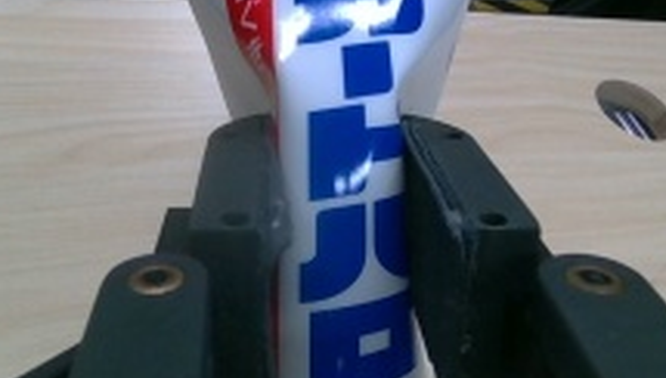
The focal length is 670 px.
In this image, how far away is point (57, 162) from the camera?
0.897 feet

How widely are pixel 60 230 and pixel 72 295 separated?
1.12 inches

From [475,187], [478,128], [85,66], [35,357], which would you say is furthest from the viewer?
[478,128]

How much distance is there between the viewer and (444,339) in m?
0.086

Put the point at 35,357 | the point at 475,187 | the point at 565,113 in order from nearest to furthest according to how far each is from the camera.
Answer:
1. the point at 475,187
2. the point at 35,357
3. the point at 565,113

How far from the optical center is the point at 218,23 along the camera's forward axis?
0.331 feet

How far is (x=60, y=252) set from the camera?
251 millimetres

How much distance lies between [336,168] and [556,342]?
0.119 feet

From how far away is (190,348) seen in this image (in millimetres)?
62

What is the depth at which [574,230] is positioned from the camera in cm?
33.6

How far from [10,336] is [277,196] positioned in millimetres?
183

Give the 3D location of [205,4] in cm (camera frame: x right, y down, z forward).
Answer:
(-2.0, -2.9, 10.1)

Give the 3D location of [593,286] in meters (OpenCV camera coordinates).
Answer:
(0.027, 0.010, 0.074)

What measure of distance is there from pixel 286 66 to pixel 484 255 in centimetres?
3.7

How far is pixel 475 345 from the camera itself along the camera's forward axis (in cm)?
8.2

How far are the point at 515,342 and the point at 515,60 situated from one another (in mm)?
351

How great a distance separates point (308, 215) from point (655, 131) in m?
0.366

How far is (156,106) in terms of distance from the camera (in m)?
0.308

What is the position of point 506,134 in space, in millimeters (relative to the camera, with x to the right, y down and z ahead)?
(91, -30, 366)

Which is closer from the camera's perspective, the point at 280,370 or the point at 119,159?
the point at 280,370

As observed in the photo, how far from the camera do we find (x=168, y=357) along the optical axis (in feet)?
0.198

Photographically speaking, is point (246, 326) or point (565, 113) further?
point (565, 113)

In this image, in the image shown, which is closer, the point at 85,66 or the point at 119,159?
the point at 119,159
